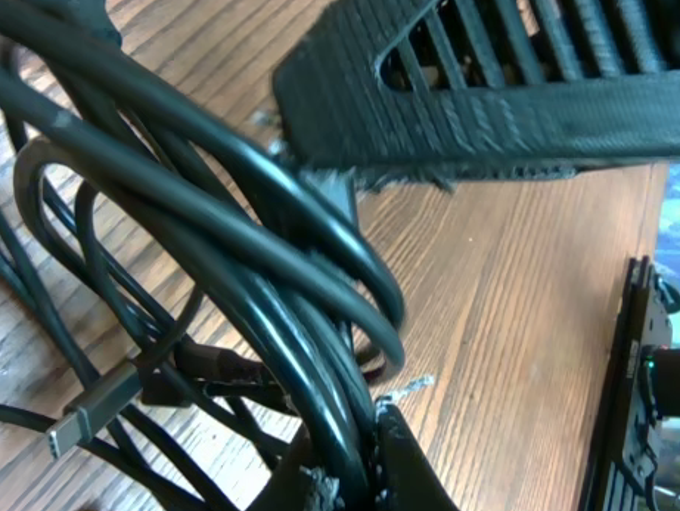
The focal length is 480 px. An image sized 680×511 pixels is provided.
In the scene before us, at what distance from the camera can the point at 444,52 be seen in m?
0.07

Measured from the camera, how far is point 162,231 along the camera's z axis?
0.07 meters

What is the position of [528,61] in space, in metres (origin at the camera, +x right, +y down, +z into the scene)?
(0.026, -0.027, 0.064)

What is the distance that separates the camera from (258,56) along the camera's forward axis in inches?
9.64

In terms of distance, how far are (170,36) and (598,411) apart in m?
0.44

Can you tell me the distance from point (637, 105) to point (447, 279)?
0.26 meters

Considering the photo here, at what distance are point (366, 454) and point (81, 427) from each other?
0.09 metres

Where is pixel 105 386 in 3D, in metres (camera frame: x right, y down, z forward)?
(-0.068, 0.038, 0.142)

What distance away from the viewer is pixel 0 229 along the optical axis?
0.538 feet

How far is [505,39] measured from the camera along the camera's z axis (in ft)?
0.21

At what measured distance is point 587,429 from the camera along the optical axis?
15.92 inches

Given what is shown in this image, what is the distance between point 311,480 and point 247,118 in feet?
0.66

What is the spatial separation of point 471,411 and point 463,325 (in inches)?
2.18

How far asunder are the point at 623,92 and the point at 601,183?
20.48 inches

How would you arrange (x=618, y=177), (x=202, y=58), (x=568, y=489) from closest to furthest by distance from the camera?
(x=202, y=58), (x=568, y=489), (x=618, y=177)

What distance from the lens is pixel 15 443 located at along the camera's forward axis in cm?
15.8

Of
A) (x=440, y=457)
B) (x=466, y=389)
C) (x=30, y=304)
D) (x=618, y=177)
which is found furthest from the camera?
(x=618, y=177)

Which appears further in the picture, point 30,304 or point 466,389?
point 466,389

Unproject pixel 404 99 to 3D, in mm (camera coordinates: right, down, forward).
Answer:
(9, -22, 68)

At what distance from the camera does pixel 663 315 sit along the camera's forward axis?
0.49m

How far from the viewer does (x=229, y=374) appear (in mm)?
150

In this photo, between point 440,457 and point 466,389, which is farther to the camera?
point 466,389

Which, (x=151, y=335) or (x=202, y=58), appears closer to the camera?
(x=151, y=335)
